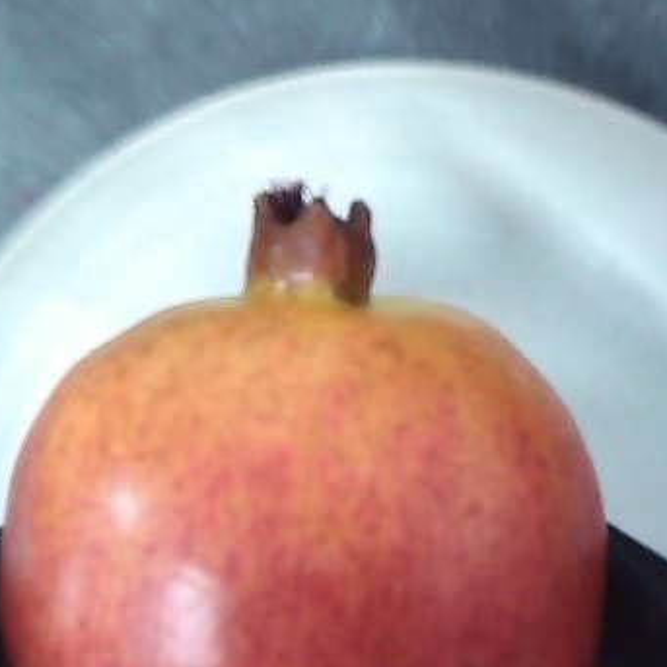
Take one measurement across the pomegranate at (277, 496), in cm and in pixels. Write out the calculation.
Actual size ≈ 6.7 cm
Edge pixels: (10, 496), (597, 496)
Size in the image = 597 − 10 = 587 px
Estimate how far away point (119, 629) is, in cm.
8.3
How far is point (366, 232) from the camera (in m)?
0.102
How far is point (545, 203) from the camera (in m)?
0.180
